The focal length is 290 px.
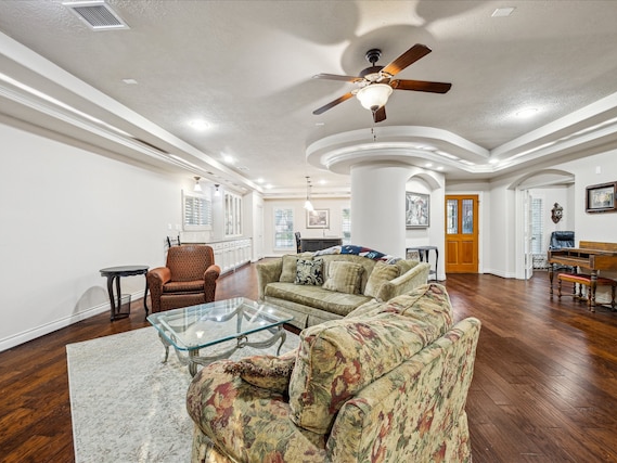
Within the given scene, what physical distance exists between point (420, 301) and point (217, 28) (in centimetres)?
231

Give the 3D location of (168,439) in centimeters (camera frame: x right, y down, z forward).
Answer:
(-81, 120, 167)

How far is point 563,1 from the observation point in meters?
1.96

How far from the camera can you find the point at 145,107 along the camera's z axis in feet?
11.4

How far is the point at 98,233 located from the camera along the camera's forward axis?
410 cm

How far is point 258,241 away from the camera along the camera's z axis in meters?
10.4

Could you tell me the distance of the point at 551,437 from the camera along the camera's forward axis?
176 centimetres

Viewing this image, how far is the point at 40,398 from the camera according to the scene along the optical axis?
6.89 ft

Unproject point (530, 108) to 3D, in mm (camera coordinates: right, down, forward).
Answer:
(2770, -1531, 3743)

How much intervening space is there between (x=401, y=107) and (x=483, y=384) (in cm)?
306

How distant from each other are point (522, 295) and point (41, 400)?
20.9 ft

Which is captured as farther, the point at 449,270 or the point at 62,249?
the point at 449,270

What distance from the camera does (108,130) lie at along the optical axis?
371 centimetres

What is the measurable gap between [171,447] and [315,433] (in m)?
1.22

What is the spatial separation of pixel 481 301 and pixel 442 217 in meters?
2.47

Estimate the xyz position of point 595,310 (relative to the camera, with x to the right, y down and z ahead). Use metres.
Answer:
(4.09, 1.13, 4.29)

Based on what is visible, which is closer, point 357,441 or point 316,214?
point 357,441

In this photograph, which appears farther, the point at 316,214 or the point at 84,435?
the point at 316,214

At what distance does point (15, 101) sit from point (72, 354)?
2440 millimetres

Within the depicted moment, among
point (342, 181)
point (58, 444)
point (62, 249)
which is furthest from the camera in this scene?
point (342, 181)

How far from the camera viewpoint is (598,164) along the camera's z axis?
4.58m

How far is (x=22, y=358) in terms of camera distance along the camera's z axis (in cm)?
274

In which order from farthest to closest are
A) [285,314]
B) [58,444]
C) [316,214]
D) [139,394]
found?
[316,214], [285,314], [139,394], [58,444]
